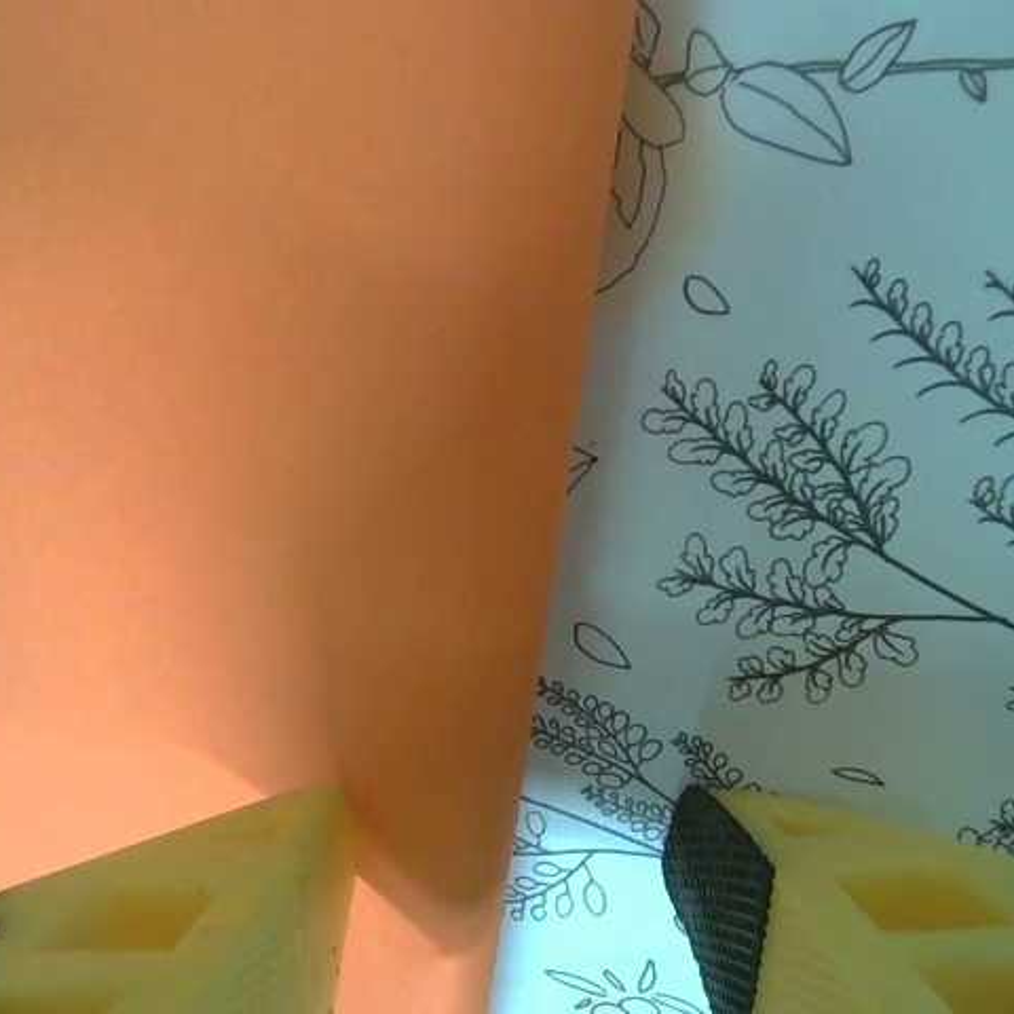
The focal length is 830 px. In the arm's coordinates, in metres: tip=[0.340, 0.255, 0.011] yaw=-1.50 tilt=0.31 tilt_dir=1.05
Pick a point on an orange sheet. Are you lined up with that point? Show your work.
Orange sheet: pixel (229, 275)
Spot straight below the gripper: (530, 818)
Offset right in the picture ≈ -0.030 m
Offset up in the picture ≈ 0.060 m
Picture right, in the arm's axes = (cos(yaw), sin(yaw)) = (cos(-1.50), sin(-1.50)) = (0.071, -0.997)
Picture up, in the arm's axes = (-sin(yaw), cos(yaw)) = (0.997, 0.071)
Move = offset right × picture right + offset up × picture up = -0.030 × (0.071, -0.997) + 0.060 × (0.997, 0.071) = (0.058, 0.034) m
New position = tip + move = (0.340, 0.255) + (0.058, 0.034) = (0.398, 0.289) m
Distance to move = √(0.058² + 0.034²) = 0.067 m
Lined up (within 0.02 m)? 0.067 ≥ 0.02, so no
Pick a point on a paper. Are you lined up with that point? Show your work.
Paper: pixel (873, 569)
Spot straight below the gripper: (530, 818)
Offset right in the picture ≈ 0.033 m
Offset up in the picture ≈ 0.032 m
Picture right, in the arm's axes = (cos(yaw), sin(yaw)) = (cos(-1.50), sin(-1.50)) = (0.071, -0.997)
Picture up, in the arm's axes = (-sin(yaw), cos(yaw)) = (0.997, 0.071)
Move = offset right × picture right + offset up × picture up = 0.033 × (0.071, -0.997) + 0.032 × (0.997, 0.071) = (0.034, -0.031) m
New position = tip + move = (0.340, 0.255) + (0.034, -0.031) = (0.374, 0.224) m
Distance to move = √(0.034² + (-0.031)²) = 0.046 m
Lined up (within 0.02 m)? 0.046 ≥ 0.02, so no
